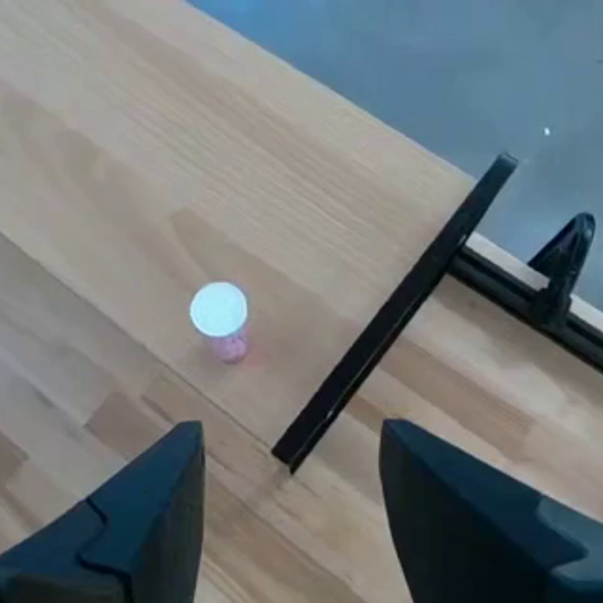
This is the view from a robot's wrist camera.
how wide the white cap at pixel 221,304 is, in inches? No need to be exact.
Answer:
Roughly 1 in
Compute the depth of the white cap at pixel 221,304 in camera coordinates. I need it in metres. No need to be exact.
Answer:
Roughly 0.28 m
